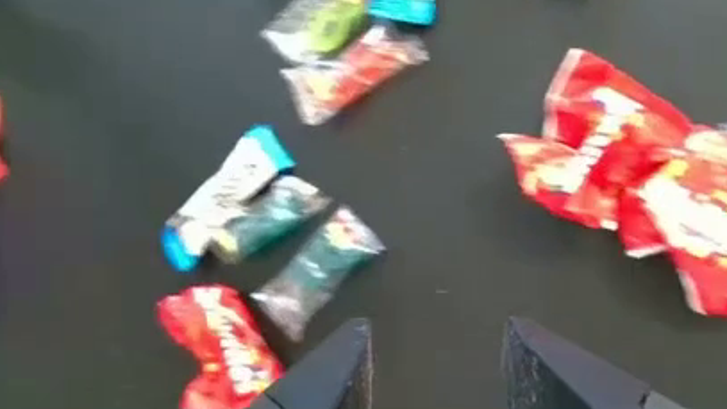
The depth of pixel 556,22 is 29.8 cm.
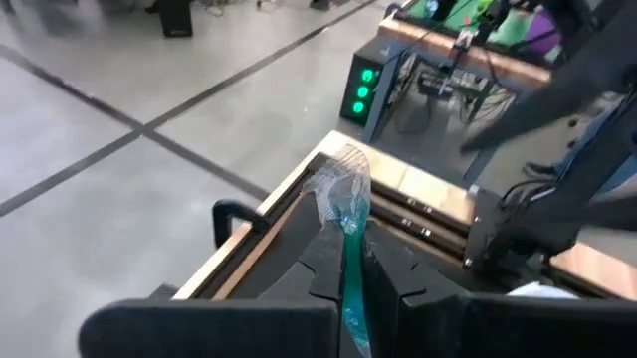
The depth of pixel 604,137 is 38.6 cm.
